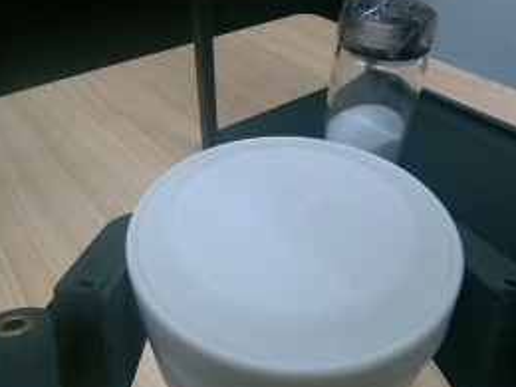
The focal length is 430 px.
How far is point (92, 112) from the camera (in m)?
0.47
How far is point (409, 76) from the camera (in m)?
0.29
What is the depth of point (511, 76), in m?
1.52
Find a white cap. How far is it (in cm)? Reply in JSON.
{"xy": [292, 251], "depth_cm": 7.5}
